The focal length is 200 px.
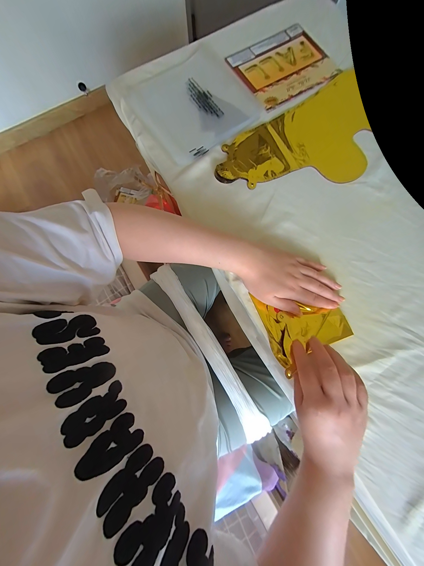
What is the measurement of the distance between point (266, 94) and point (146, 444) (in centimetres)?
61.4

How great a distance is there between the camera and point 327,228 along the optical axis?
13.57 inches

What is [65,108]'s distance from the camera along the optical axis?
4.160 feet

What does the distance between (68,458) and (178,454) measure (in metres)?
0.11

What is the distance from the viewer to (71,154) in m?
1.33

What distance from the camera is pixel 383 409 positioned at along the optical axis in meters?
0.29

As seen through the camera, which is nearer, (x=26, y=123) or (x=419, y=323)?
(x=419, y=323)

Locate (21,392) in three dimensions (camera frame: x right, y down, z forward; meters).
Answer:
(-0.152, 0.087, 0.157)

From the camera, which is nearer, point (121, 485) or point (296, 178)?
point (121, 485)

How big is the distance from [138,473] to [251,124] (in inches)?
21.53

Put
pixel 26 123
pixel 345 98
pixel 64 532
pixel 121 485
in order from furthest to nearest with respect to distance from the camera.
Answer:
pixel 26 123 → pixel 345 98 → pixel 121 485 → pixel 64 532

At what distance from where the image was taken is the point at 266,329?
31.5 cm

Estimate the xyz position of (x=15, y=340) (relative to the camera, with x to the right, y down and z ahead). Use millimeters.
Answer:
(-175, 51, 175)

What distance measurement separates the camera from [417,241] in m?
0.33

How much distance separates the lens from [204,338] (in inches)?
19.42

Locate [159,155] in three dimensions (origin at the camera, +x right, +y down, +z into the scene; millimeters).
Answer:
(-102, -246, 379)

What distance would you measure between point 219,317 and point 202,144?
77.7 centimetres

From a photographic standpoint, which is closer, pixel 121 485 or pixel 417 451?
pixel 121 485

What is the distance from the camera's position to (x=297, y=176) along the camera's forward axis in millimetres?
367

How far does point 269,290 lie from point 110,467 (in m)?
0.26

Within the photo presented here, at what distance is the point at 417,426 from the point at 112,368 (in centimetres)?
43.4

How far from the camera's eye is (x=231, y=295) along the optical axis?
46.9 centimetres

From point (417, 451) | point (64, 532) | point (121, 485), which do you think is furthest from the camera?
point (417, 451)
